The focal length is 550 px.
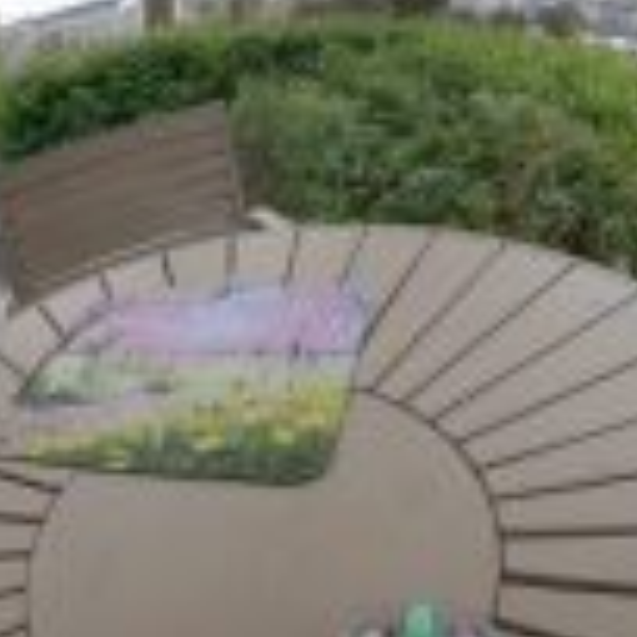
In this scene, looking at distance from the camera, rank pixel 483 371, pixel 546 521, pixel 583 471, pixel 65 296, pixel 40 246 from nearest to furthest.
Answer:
1. pixel 546 521
2. pixel 583 471
3. pixel 483 371
4. pixel 65 296
5. pixel 40 246

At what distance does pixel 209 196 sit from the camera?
1.077m

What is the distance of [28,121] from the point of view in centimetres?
284.9

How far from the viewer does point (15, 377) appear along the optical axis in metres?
0.420

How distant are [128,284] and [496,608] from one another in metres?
0.467

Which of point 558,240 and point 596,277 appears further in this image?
point 558,240

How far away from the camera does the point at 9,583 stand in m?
0.240

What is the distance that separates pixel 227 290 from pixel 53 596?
308 mm

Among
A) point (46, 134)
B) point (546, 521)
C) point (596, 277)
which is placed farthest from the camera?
point (46, 134)

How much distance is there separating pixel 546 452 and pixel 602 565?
0.264ft

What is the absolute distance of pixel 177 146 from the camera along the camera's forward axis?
1.050 m

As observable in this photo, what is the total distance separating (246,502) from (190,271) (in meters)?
0.320

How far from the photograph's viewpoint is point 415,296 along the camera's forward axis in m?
0.451

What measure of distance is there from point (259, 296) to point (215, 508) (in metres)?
0.227

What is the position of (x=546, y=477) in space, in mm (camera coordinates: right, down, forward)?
(121, 83, 266)

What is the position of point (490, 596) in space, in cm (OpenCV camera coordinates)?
(7.4, 12.1, 21.0)

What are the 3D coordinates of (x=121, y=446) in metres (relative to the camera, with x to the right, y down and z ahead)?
(-0.127, 0.073, 0.324)

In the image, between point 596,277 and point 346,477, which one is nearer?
point 346,477

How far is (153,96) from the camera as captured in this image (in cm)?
323.8

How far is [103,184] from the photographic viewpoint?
99.7cm

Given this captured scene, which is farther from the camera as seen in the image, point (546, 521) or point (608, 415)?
point (608, 415)

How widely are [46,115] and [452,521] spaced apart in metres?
3.526

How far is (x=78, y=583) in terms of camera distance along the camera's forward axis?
0.239m
